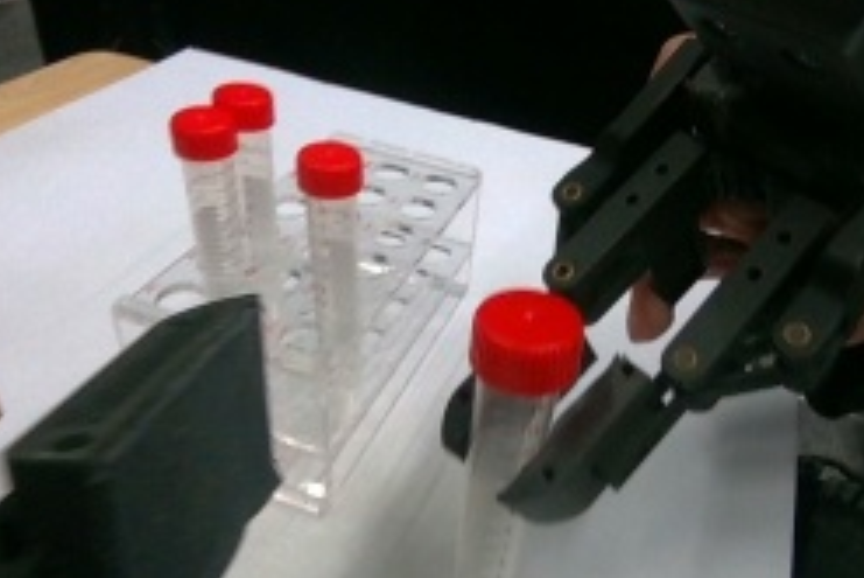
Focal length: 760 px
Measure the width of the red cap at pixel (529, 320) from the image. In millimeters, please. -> 20 mm.
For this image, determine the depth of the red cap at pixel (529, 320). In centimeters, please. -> 14.3 cm.
